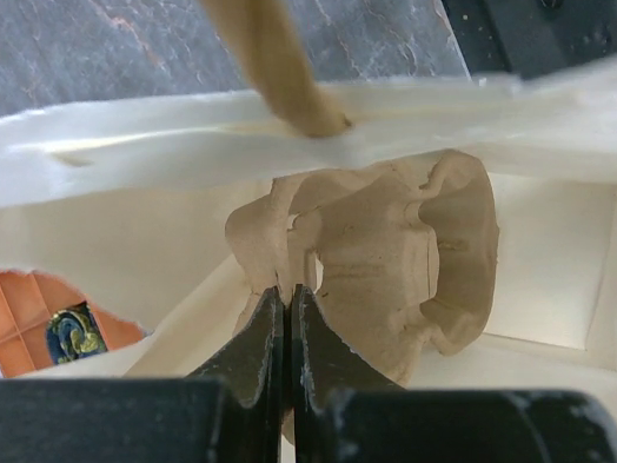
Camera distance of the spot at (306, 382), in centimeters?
7.5
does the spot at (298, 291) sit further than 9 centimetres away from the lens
Yep
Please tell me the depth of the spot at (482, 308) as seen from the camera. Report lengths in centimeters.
25.5
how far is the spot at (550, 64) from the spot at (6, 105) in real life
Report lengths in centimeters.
64.1
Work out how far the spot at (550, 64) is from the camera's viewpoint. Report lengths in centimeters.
32.1
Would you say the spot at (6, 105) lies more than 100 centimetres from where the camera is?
Nope
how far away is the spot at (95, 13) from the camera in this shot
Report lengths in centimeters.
50.1
